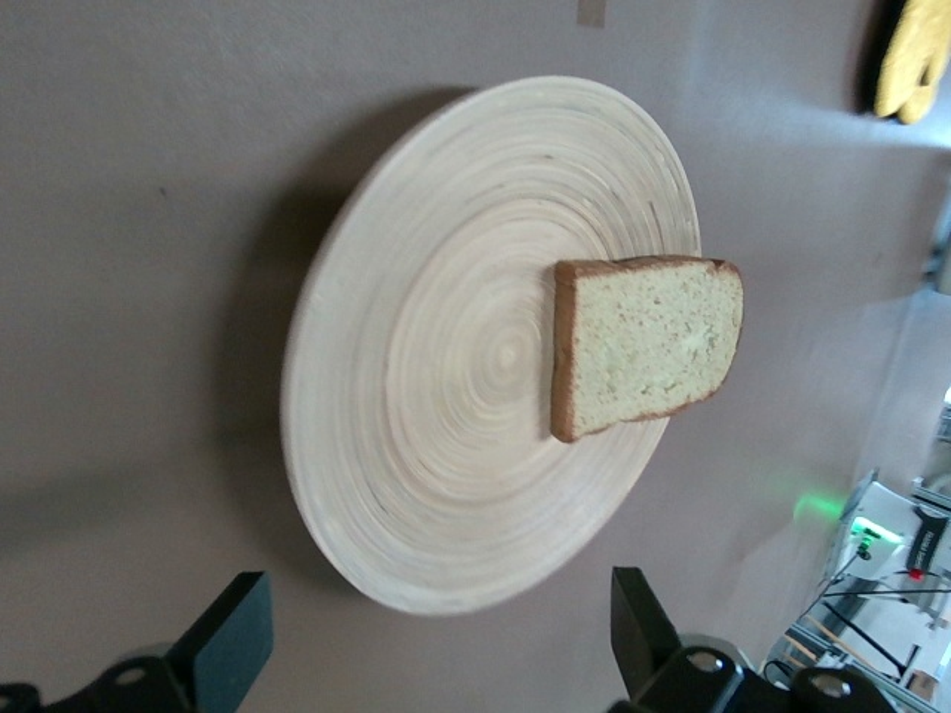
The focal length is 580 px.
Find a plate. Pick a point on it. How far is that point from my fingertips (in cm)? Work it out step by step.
Where the fingertips would meet: pixel (444, 580), depth ≈ 16.4 cm
Plate: pixel (431, 385), depth ≈ 30.7 cm
Ahead = object depth - fingertip depth = 30.7 - 16.4 = 14.3 cm
Right of the fingertips ≈ -1.5 cm
Down from the fingertips ≈ -5.0 cm
Straight-line distance = √(ahead² + right² + down²) = √(14.3² + (-1.5)² + (-5.0)²) = 15.2 cm
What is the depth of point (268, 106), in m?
0.225
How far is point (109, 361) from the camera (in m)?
0.213
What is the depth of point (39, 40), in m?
0.176
